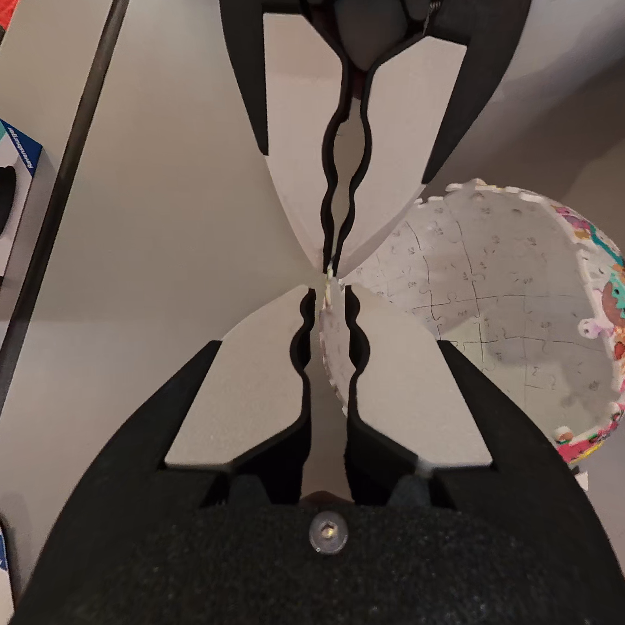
**Question:** Is the grey table at (160, 343) further back in the scene than the half-built puzzle ball at (508, 302)? (Y/N)
**Answer:** Y

**Question:** delta depth the spot at pixel (118, 28) vs the spot at pixel (333, 320), in centimetres?
**Answer:** 22.3

**Question:** Determine whether the spot at pixel (450, 259) is positioned farther from the camera than the spot at pixel (452, 469). (Y/N)
**Answer:** Y

